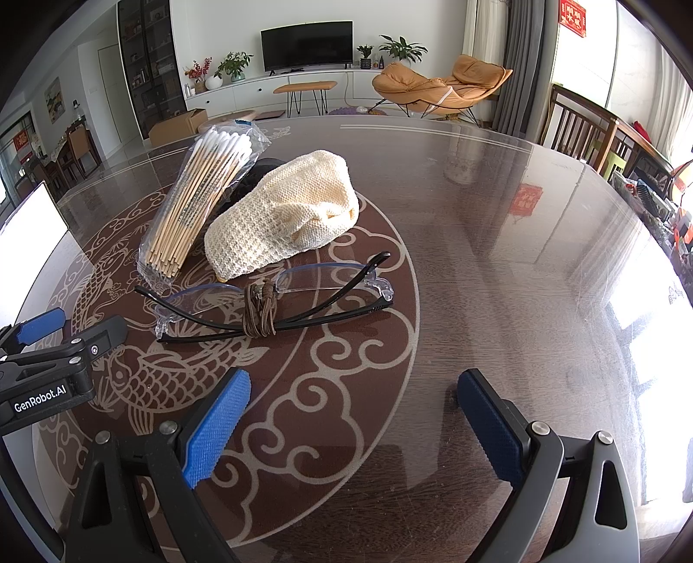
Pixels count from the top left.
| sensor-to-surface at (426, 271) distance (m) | 0.164 |
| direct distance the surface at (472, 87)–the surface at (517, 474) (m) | 1.978 |
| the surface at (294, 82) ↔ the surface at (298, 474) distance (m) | 2.721 |
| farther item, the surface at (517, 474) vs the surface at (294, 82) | surface at (294, 82) |
